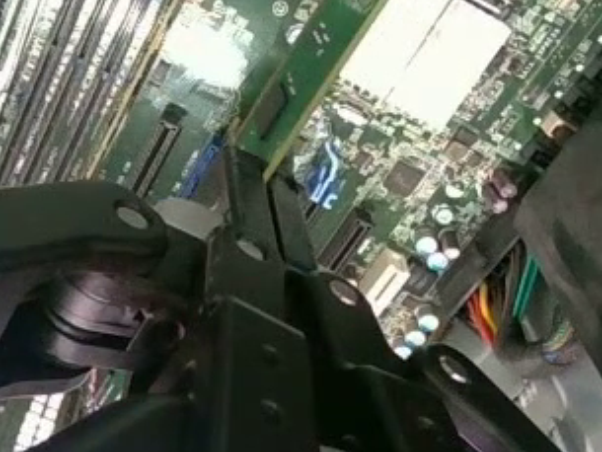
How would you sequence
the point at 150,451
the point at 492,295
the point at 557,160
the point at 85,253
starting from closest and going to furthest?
the point at 150,451 < the point at 85,253 < the point at 557,160 < the point at 492,295

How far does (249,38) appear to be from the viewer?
27.3 cm

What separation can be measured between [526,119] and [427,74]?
4.5cm

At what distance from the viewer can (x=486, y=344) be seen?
28.3cm

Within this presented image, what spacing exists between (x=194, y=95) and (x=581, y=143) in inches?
5.11

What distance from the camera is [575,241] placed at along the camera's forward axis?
0.243 metres

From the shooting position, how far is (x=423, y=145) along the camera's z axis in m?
0.295

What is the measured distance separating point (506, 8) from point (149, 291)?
20.1 centimetres

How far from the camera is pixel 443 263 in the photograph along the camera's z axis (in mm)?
309

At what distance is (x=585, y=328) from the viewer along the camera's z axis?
226 millimetres

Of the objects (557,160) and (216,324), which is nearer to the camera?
(216,324)

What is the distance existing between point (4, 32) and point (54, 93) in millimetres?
28

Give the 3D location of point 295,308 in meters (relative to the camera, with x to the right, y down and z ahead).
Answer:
(-0.001, 0.014, 0.129)

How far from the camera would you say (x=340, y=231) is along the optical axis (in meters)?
0.308

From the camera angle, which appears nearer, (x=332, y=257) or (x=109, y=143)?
(x=109, y=143)

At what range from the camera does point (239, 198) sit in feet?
0.467

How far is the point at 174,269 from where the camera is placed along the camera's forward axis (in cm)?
11.8

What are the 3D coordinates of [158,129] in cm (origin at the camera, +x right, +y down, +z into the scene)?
(-5.2, -3.6, 28.4)

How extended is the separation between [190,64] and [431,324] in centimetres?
14.1

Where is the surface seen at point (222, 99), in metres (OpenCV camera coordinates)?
(-0.029, -0.046, 0.283)

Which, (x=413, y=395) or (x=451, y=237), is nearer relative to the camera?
(x=413, y=395)

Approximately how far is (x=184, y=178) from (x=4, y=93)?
7.3cm

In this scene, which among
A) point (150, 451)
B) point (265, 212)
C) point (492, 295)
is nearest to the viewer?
point (150, 451)
